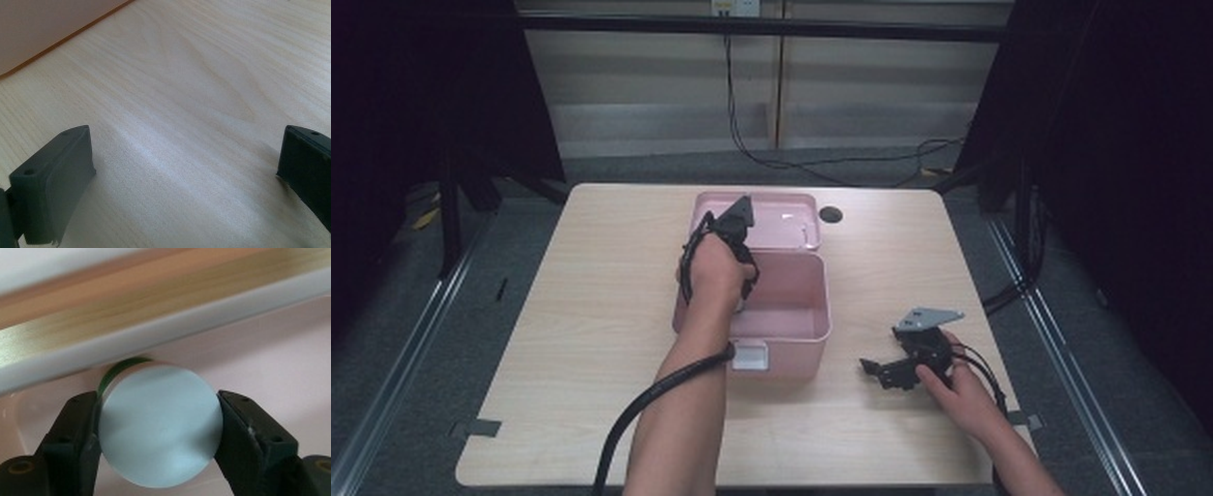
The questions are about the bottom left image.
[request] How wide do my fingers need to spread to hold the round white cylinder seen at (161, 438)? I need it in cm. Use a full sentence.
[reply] The width of the round white cylinder seen at (161, 438) is 3.8 centimeters.
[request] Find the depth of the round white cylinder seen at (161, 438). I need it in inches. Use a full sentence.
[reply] From where the picture was taken, the round white cylinder seen at (161, 438) is about 3.7 inches away.
